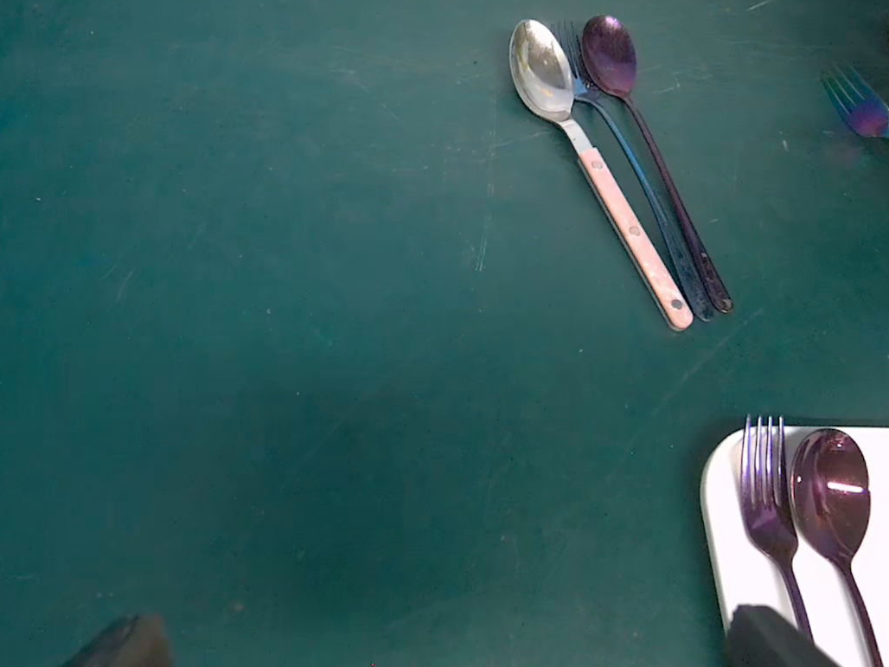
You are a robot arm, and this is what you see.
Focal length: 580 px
Question: If a perception system reported the silver spoon @ (541, 74)'s side relative to the gripper in the camera view without error, which side would it report, left or right?
Answer: right

Question: From the viewpoint of someone standing in front of the camera but facing away from the lens, on which side, left or right, does the silver spoon @ (541, 74) sit relative to the fork @ (865, 110)?
Answer: left

Question: If this camera image were flipped horizontally once, which side of the fork @ (865, 110) would the purple spoon @ (605, 41) be on: left or right?
Answer: right

